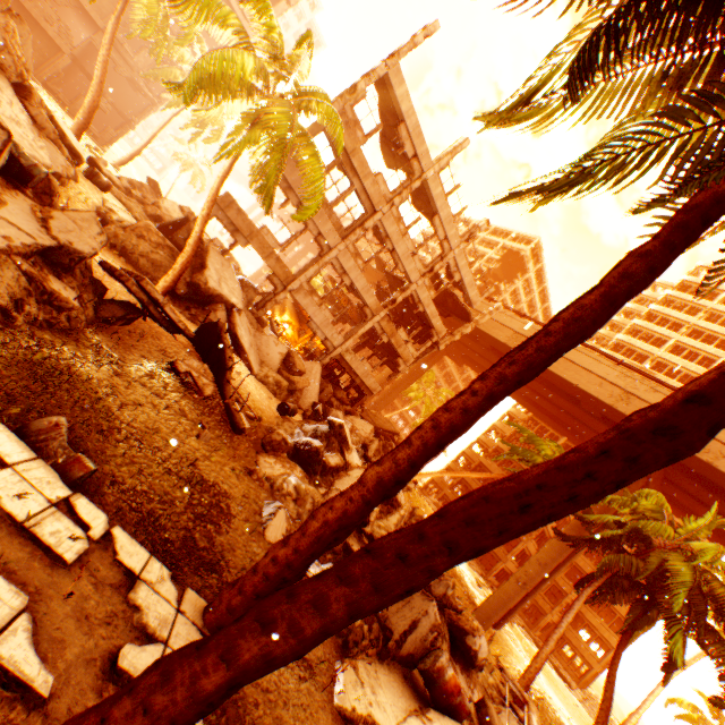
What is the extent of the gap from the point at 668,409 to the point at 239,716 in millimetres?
5106

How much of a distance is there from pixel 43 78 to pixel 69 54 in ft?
8.34

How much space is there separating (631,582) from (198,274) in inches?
909

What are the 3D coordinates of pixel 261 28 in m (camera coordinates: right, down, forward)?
(-2.71, -8.90, 9.67)

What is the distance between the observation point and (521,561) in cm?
4141

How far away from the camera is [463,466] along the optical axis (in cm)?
5156

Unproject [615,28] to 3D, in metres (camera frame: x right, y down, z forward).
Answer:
(2.67, -3.52, 3.82)

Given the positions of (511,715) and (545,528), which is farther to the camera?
(545,528)

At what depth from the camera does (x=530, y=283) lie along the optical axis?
6575cm

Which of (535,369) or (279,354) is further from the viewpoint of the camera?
(279,354)

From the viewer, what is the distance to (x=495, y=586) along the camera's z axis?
4125cm

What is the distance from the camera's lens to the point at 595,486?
4.59ft

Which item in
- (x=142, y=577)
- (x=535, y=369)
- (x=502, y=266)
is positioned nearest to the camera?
(x=535, y=369)

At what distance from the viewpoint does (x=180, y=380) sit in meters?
9.11

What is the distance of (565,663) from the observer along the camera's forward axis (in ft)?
127

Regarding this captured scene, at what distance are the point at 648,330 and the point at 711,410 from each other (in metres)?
56.7

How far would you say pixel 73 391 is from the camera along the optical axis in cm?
581

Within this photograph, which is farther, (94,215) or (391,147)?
(391,147)

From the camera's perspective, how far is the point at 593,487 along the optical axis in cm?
140

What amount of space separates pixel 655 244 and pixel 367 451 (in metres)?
14.8

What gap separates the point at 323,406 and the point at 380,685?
1321 centimetres

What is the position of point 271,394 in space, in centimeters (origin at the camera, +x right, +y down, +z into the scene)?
(-382, 135, 1520)

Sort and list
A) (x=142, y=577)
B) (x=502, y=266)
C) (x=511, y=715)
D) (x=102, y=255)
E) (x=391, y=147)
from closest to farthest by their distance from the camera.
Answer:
1. (x=142, y=577)
2. (x=511, y=715)
3. (x=102, y=255)
4. (x=391, y=147)
5. (x=502, y=266)
